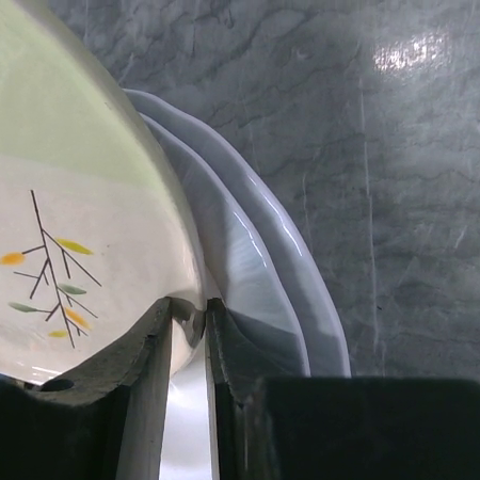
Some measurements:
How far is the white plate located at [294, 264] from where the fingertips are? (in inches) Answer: 1.6 inches
